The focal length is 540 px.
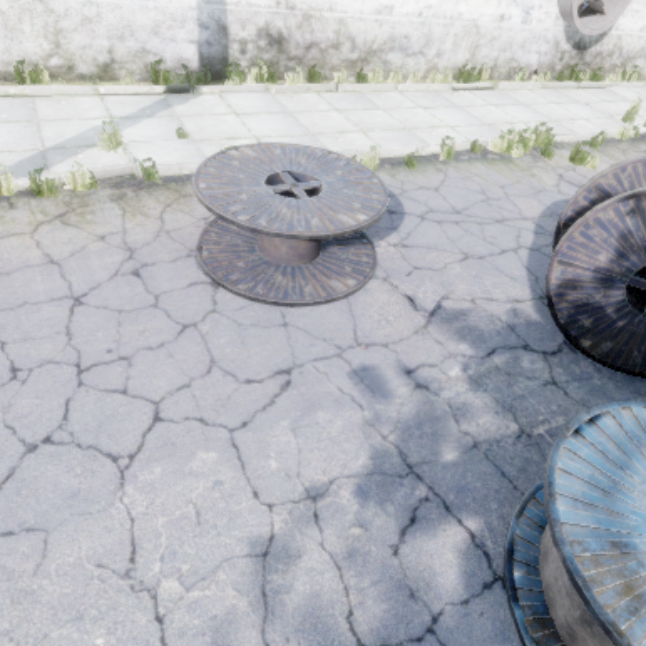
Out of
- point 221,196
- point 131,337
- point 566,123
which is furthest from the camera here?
point 566,123

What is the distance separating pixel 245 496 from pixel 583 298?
360 cm

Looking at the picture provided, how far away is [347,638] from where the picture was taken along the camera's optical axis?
3.37m

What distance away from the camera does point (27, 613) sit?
3392mm

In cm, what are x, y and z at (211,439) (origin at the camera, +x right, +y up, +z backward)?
(-84, -89, -436)

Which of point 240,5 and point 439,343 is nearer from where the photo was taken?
point 439,343

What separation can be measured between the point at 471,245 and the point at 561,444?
13.0 feet

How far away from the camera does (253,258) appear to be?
20.2 feet

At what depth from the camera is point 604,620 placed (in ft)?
8.72

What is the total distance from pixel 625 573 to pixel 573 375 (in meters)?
2.69

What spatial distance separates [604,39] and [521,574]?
51.4 ft

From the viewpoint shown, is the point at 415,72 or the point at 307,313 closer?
the point at 307,313

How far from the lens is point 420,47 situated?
11862mm

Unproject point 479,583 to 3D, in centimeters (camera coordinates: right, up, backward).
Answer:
(108, -176, -366)

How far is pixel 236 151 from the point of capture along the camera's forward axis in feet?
20.6

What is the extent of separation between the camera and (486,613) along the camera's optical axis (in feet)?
11.5

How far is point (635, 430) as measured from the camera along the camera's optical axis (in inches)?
142

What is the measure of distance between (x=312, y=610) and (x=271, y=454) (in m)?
1.17

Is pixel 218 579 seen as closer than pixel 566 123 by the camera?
Yes

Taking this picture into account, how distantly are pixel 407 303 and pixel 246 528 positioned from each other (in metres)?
2.97

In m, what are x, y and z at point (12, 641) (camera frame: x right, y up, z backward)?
(-1.69, -1.75, -3.28)

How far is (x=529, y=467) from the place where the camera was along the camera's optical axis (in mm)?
4380

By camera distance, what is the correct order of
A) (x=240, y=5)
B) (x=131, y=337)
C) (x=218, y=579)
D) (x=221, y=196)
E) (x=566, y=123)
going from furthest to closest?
(x=566, y=123) → (x=240, y=5) → (x=221, y=196) → (x=131, y=337) → (x=218, y=579)
